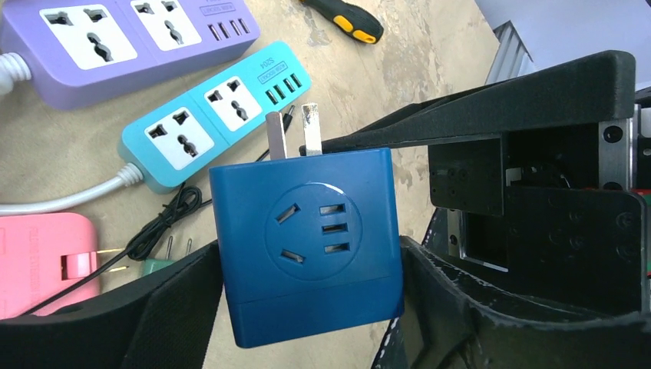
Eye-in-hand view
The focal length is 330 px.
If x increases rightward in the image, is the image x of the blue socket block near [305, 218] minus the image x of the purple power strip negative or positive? positive
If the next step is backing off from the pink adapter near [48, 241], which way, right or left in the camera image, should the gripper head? right
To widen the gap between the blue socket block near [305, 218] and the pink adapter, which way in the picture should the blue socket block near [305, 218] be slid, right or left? right
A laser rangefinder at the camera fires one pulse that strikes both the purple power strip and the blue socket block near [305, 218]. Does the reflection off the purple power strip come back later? yes
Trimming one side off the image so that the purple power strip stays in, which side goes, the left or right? right
